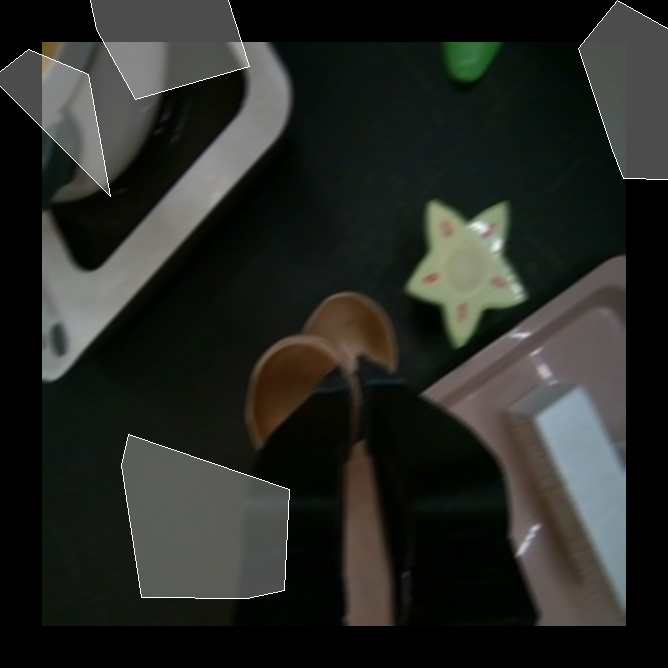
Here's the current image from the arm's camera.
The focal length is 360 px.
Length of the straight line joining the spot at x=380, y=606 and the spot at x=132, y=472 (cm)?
14.8
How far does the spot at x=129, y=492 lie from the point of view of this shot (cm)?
20.2
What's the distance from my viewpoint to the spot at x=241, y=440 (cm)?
19.5
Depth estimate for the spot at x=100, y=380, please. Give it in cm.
21.0
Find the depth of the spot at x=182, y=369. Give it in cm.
20.3
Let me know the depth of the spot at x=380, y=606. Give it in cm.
18.4
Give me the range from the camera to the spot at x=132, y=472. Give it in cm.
20.3
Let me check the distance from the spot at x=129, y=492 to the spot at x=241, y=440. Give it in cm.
7.0
